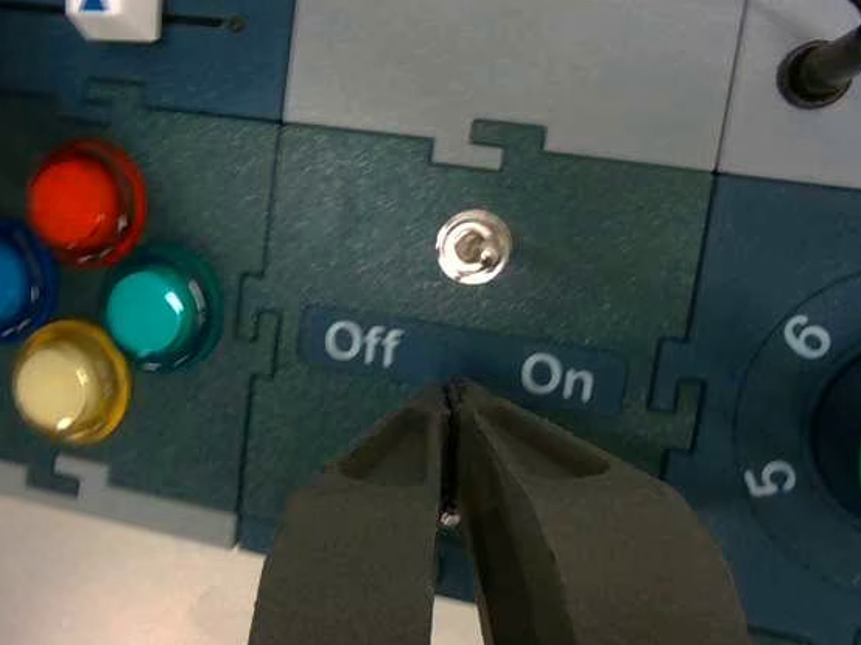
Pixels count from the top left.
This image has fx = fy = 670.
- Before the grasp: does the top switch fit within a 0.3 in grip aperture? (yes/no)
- No.
